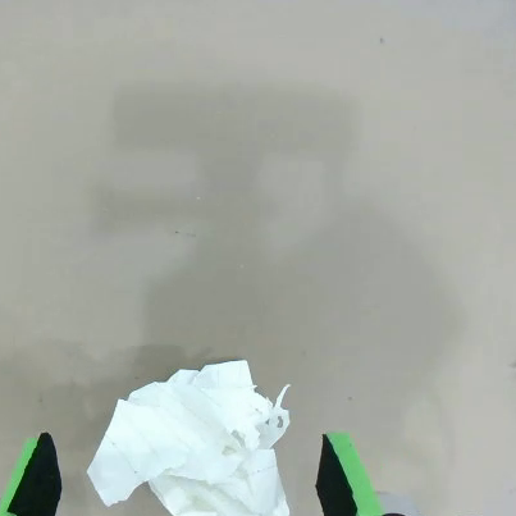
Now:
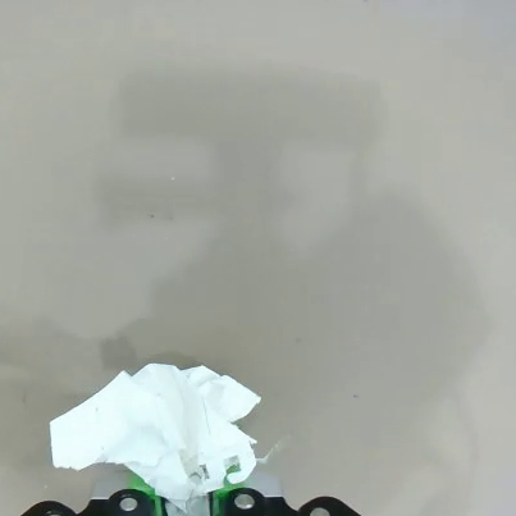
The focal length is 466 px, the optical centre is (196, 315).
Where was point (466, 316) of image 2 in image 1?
[455, 336]
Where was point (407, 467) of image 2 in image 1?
[396, 475]
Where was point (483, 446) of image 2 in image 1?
[466, 457]
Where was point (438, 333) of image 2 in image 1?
[429, 350]
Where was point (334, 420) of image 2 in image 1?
[330, 428]
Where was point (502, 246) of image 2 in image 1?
[491, 272]
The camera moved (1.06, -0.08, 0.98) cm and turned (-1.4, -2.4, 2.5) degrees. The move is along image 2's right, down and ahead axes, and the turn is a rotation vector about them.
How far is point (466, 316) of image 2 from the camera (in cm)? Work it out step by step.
Match in image 1: (455, 336)
Lens distortion: too large to triangulate
Estimated depth ≈ 14.4 cm
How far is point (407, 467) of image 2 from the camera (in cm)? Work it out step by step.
Match in image 1: (396, 475)
Lens distortion: too large to triangulate
Estimated depth ≈ 16.0 cm
